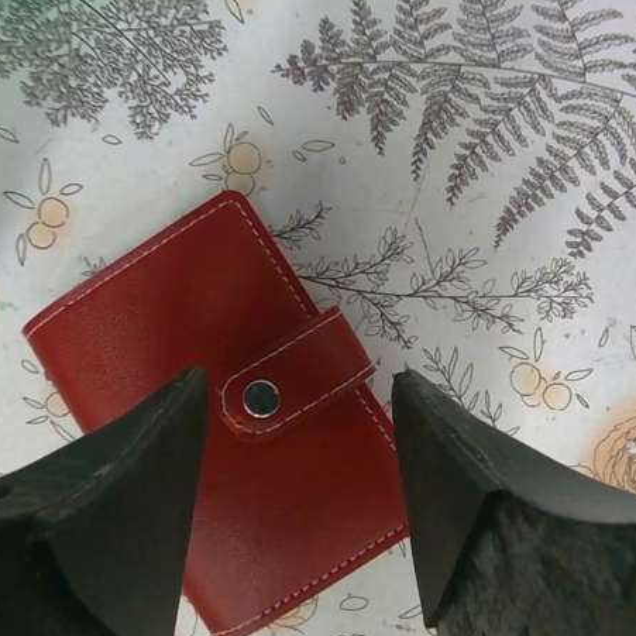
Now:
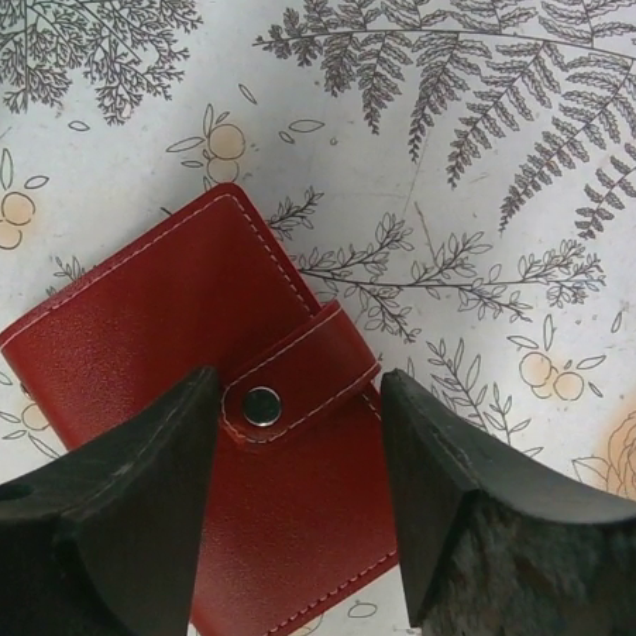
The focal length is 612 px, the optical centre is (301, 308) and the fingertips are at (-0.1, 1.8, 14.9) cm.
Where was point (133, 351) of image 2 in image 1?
[143, 344]
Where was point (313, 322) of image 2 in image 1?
[312, 323]
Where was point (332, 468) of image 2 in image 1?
[327, 461]
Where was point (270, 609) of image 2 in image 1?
[266, 590]
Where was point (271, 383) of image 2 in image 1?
[271, 378]
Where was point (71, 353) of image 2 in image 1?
[87, 344]
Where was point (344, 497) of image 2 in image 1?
[338, 488]
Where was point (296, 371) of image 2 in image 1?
[295, 368]
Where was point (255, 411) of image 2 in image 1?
[255, 402]
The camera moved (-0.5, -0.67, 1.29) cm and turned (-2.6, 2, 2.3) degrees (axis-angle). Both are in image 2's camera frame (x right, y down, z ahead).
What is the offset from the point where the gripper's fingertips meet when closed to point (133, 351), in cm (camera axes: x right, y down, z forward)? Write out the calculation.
Match in image 1: (143, 344)
Lens distortion: small
With the camera's turn undone = (143, 344) rotated by (2.6, -2, -2.3) degrees = (121, 323)
Shift in y = 323 - 351 = -28 px
Pixels from centre = 323 - 308 = 15 px
Depth = (focal length × move down - pixels from centre × move ahead) / shift = (612 × (-0.67) - 15 × 1.29) / (-28) = (-410.04 - 19.35) / (-28) = -429.39 / (-28) = 15.3 cm
Right of the camera = (x - centre x) × depth / focal length = (133 - 301) × 15.3 / 612 = -4.2 cm
Down from the camera = (y - centre y) × depth / focal length = (351 - 308) × 15.3 / 612 = 1.1 cm
Offset = (right, down, depth) - fingertips = (-4.2, 1.1, 15.3) - (-0.1, 1.8, 14.9) = (-4.1, -0.7, 0.4) cm
Would closing now pinch that exact spot? maybe
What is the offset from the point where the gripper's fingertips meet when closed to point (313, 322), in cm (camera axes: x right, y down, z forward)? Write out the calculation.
Match in image 1: (312, 323)
Lens distortion: small
With the camera's turn undone = (312, 323) rotated by (2.6, -2, -2.3) degrees = (291, 295)
Shift in y = 295 - 322 = -27 px
Pixels from centre = 295 - 308 = -13 px
Depth = (focal length × move down - pixels from centre × move ahead) / shift = (612 × (-0.67) - (-13) × 1.29) / (-27) = (-410.04 - (-16.77)) / (-27) = -393.27 / (-27) = 14.6 cm
Right of the camera = (x - centre x) × depth / focal length = (313 - 301) × 14.6 / 612 = 0.3 cm
Down from the camera = (y - centre y) × depth / focal length = (322 - 308) × 14.6 / 612 = 0.3 cm
Offset = (right, down, depth) - fingertips = (0.3, 0.3, 14.6) - (-0.1, 1.8, 14.9) = (0.4, -1.5, -0.3) cm
Would closing now pinch that exact spot? maybe
